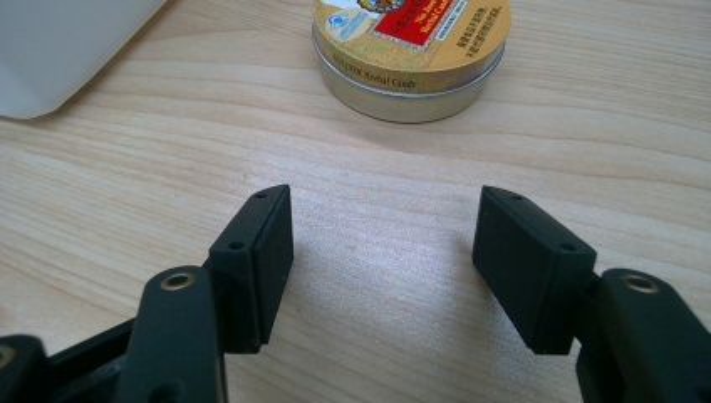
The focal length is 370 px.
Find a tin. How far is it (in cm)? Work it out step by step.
Pixel: (411, 51)
Opposite edges: (321, 62), (498, 62)
Span in the image = 498 − 321 = 177 px
Actual span ≈ 6.1 cm
Distance = focal length × actual span ÷ span in the image = 370 × 6.1 ÷ 177 = 12.8 cm
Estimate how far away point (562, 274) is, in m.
0.066
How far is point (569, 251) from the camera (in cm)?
6.5
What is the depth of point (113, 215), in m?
0.116
